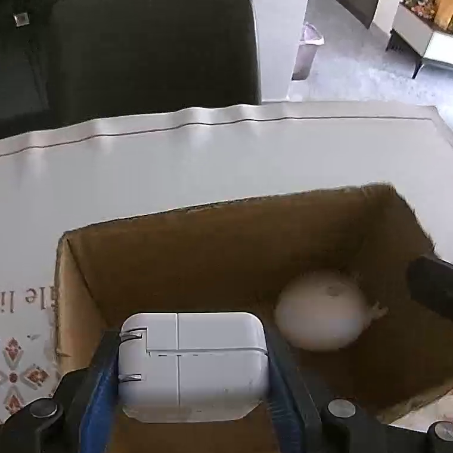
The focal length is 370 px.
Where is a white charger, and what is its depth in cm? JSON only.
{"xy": [190, 368], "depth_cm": 9.7}
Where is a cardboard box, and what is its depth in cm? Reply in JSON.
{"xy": [223, 254], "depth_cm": 25.2}
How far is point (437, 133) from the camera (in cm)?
49.8
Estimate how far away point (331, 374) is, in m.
0.304
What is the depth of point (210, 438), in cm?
27.7
